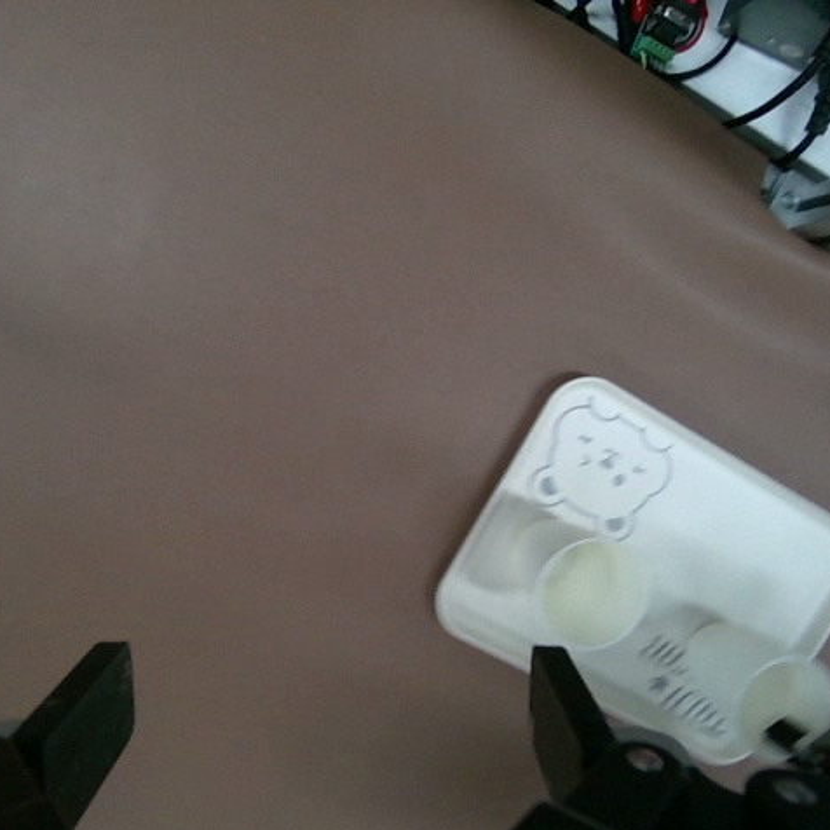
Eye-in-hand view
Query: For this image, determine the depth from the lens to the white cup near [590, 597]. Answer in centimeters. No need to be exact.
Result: It's roughly 48 cm from the lens.
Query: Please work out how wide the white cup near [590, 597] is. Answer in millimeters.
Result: I'd put it at 84 mm.
